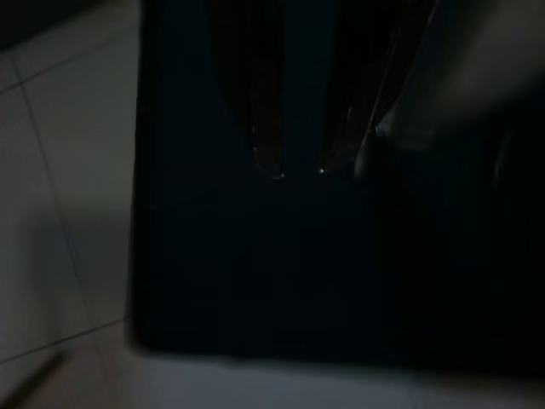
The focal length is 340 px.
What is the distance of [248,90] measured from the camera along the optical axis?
0.068 metres

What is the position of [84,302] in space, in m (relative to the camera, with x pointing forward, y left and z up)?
(0.752, 0.421, -0.207)

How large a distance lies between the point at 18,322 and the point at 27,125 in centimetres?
46.0

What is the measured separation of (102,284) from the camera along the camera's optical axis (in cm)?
74.4

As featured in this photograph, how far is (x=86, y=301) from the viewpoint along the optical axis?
751 mm

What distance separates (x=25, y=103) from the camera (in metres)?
0.790

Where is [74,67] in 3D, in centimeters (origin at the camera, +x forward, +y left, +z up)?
(77.4, 45.8, 32.8)

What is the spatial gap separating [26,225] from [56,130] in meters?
0.232

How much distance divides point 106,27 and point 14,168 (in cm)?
39.3

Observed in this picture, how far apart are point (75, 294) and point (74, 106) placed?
0.426 m

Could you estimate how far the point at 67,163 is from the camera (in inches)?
29.98

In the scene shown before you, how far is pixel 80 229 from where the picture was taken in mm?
755

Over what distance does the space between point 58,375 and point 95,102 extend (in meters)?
0.622

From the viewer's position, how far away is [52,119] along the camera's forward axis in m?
0.774

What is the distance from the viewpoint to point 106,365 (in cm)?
74.0

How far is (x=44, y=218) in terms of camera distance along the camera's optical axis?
0.772 metres

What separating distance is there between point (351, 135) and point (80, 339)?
0.866m

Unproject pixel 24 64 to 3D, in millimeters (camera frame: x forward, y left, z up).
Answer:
(798, 591, 346)
